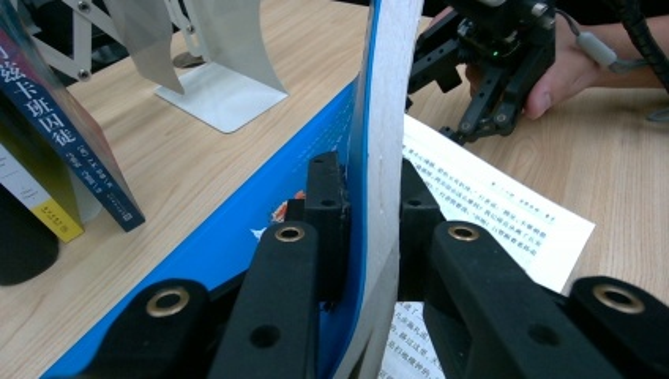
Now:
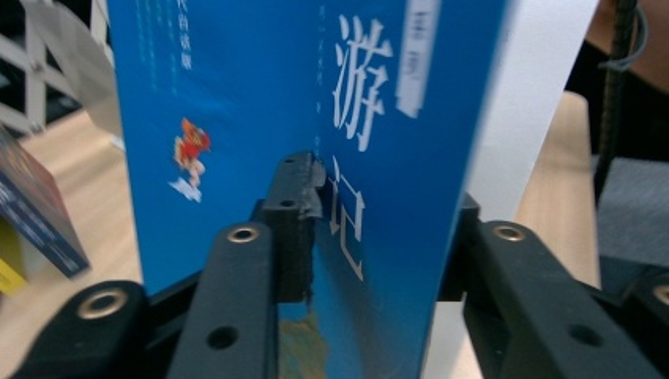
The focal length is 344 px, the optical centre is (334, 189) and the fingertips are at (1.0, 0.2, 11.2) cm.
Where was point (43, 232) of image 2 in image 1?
[100, 179]
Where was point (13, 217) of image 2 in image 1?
[72, 159]
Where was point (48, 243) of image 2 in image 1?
[105, 192]
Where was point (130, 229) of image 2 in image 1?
[182, 183]
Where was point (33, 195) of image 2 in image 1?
[89, 139]
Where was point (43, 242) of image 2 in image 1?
[100, 189]
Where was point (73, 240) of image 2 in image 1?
[127, 190]
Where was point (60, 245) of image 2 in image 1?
[117, 194]
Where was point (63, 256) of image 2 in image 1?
[120, 206]
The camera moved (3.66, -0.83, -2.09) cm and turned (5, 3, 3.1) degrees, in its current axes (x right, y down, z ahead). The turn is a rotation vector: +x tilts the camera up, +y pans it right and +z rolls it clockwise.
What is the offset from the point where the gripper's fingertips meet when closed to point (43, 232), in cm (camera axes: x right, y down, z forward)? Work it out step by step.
Same point in image 1: (100, 179)
Lens distortion: small
With the camera's turn undone = (100, 179) rotated by (-5, -3, -3.1) degrees = (73, 223)
Shift in x = 73 − 43 = 30 px
Pixels from centre = 73 − 334 = -261 px
Depth = (focal length × move right − pixels from centre × move ahead) ÷ shift = (344 × 3.66 − (-261) × (-2.09)) ÷ 30 = (1259.04 − 545.49) ÷ 30 = 713.55 ÷ 30 = 23.8 cm
Right of the camera ≈ -20.4 cm
Down from the camera ≈ 3.0 cm
Offset = (right, down, depth) − fingertips = (-20.4, 3.0, 23.8) − (1.0, 0.2, 11.2) = (-21.4, 2.8, 12.6) cm
Is that point where the fingertips would close? no
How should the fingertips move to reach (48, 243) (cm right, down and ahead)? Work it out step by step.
Same point in image 1: (105, 192)
Lens distortion: small
With the camera's turn undone = (105, 192) rotated by (-5, -3, -3.1) degrees = (78, 236)
Shift in x = 78 − 48 = 30 px
Pixels from centre = 78 − 334 = -256 px
Depth = (focal length × move right − pixels from centre × move ahead) ÷ shift = (344 × 3.66 − (-256) × (-2.09)) ÷ 30 = (1259.04 − 535.04) ÷ 30 = 724 ÷ 30 = 24.1 cm
Right of the camera ≈ -20.3 cm
Down from the camera ≈ 3.9 cm
Offset = (right, down, depth) − fingertips = (-20.3, 3.9, 24.1) − (1.0, 0.2, 11.2) = (-21.3, 3.7, 12.9) cm
Is that point where the fingertips would close? no
